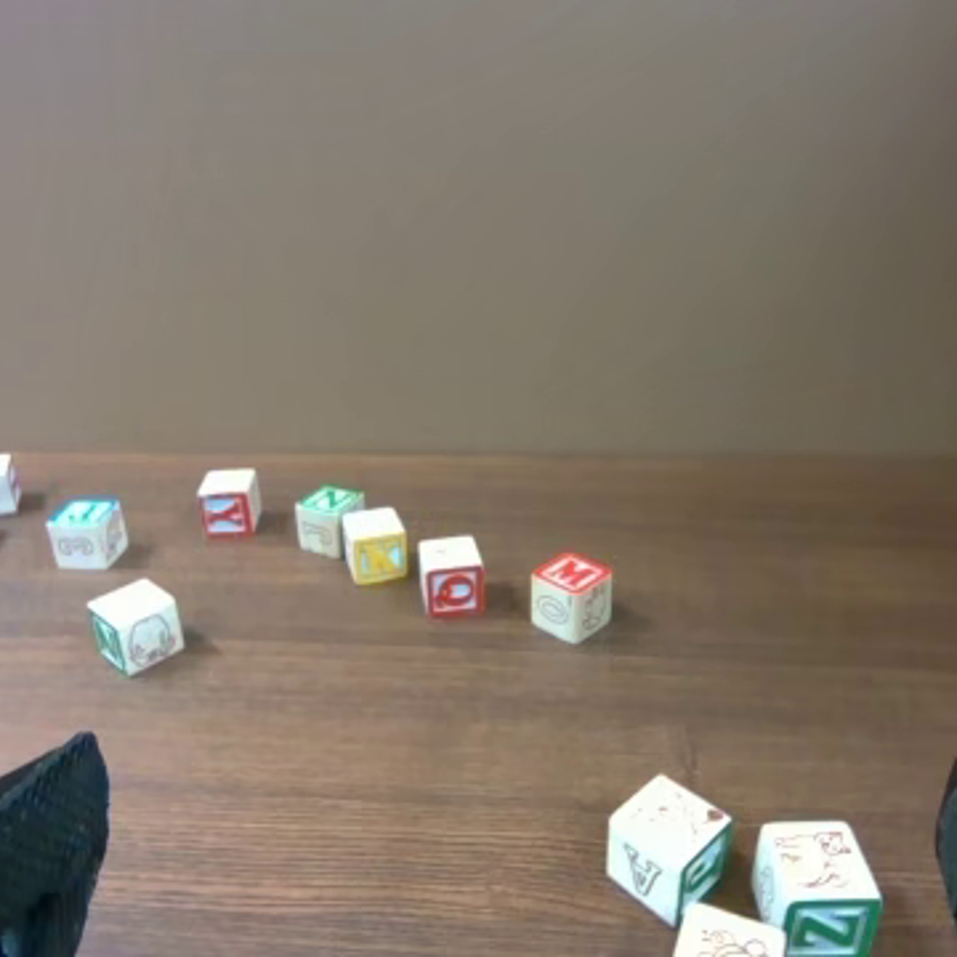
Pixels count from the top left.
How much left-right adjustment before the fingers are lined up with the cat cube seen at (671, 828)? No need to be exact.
5cm to the right

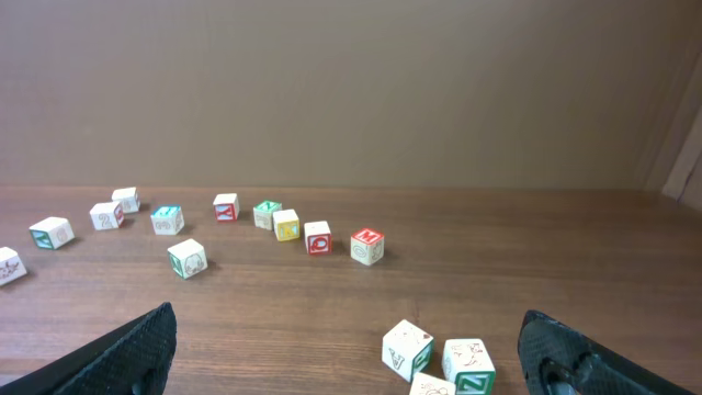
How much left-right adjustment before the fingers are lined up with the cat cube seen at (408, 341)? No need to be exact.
5cm to the right

